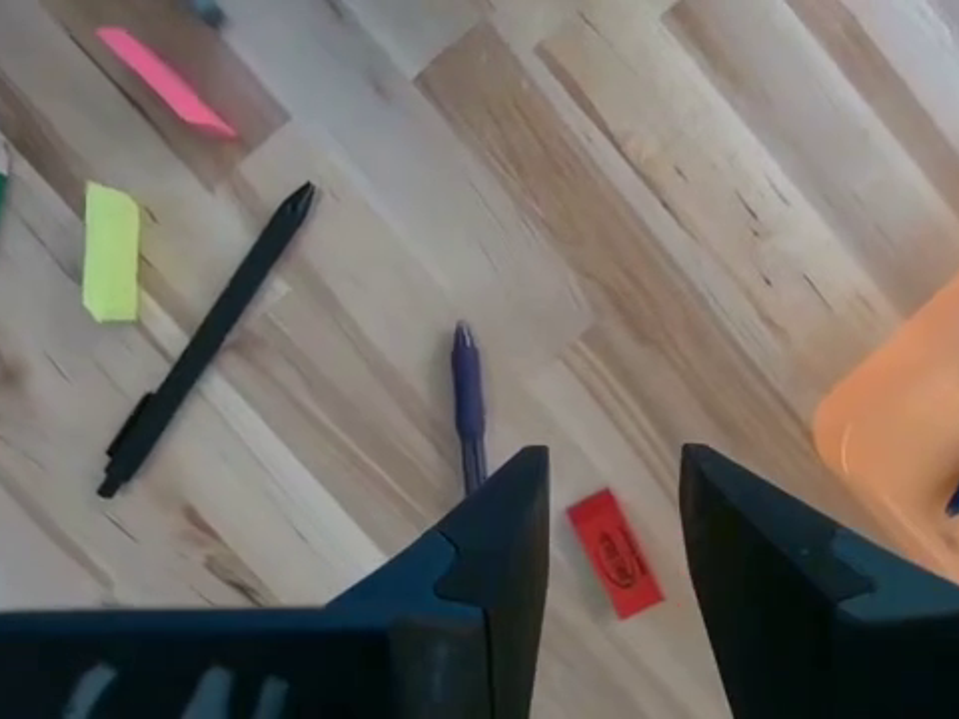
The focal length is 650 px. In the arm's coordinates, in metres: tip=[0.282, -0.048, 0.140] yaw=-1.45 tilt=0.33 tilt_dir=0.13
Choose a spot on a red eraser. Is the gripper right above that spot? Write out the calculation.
Red eraser: at (614, 554)
Going straight down, the gripper lands at: (589, 397)
Gap right in the image ≈ 0.011 m
Gap up in the image ≈ -0.063 m
Image right, in the arm's axes = (cos(yaw), sin(yaw)) = (cos(-1.45), sin(-1.45)) = (0.121, -0.993)
Image up, in the arm's axes = (-sin(yaw), cos(yaw)) = (0.993, 0.121)
Move = gap right × image right + gap up × image up = 0.011 × (0.121, -0.993) + (-0.063) × (0.993, 0.121) = (-0.061, -0.019) m
New position = tip + move = (0.282, -0.048) + (-0.061, -0.019) = (0.221, -0.067) m
Distance to move = √((-0.061)² + (-0.019)²) = 0.064 m
Lined up (within 0.02 m)? 0.064 ≥ 0.02, so no
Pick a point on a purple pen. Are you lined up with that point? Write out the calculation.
Purple pen: at (472, 408)
Going straight down, the gripper lands at: (589, 397)
Gap right in the image ≈ -0.046 m
Gap up in the image ≈ -0.004 m
Image right, in the arm's axes = (cos(yaw), sin(yaw)) = (cos(-1.45), sin(-1.45)) = (0.121, -0.993)
Image up, in the arm's axes = (-sin(yaw), cos(yaw)) = (0.993, 0.121)
Move = gap right × image right + gap up × image up = -0.046 × (0.121, -0.993) + (-0.004) × (0.993, 0.121) = (-0.010, 0.045) m
New position = tip + move = (0.282, -0.048) + (-0.010, 0.045) = (0.272, -0.003) m
Distance to move = √((-0.010)² + 0.045²) = 0.046 m
Lined up (within 0.02 m)? 0.046 ≥ 0.02, so no
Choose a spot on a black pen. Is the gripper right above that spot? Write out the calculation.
Black pen: at (212, 340)
Going straight down, the gripper lands at: (589, 397)
Gap right in the image ≈ -0.145 m
Gap up in the image ≈ 0.022 m
Image right, in the arm's axes = (cos(yaw), sin(yaw)) = (cos(-1.45), sin(-1.45)) = (0.121, -0.993)
Image up, in the arm's axes = (-sin(yaw), cos(yaw)) = (0.993, 0.121)
Move = gap right × image right + gap up × image up = -0.145 × (0.121, -0.993) + 0.022 × (0.993, 0.121) = (0.004, 0.147) m
New position = tip + move = (0.282, -0.048) + (0.004, 0.147) = (0.286, 0.099) m
Distance to move = √(0.004² + 0.147²) = 0.147 m
Lined up (within 0.02 m)? 0.147 ≥ 0.02, so no
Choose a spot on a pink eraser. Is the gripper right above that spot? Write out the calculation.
Pink eraser: at (166, 82)
Going straight down, the gripper lands at: (589, 397)
Gap right in the image ≈ -0.152 m
Gap up in the image ≈ 0.114 m
Image right, in the arm's axes = (cos(yaw), sin(yaw)) = (cos(-1.45), sin(-1.45)) = (0.121, -0.993)
Image up, in the arm's axes = (-sin(yaw), cos(yaw)) = (0.993, 0.121)
Move = gap right × image right + gap up × image up = -0.152 × (0.121, -0.993) + 0.114 × (0.993, 0.121) = (0.095, 0.165) m
New position = tip + move = (0.282, -0.048) + (0.095, 0.165) = (0.377, 0.117) m
Distance to move = √(0.095² + 0.165²) = 0.190 m
Lined up (within 0.02 m)? 0.190 ≥ 0.02, so no
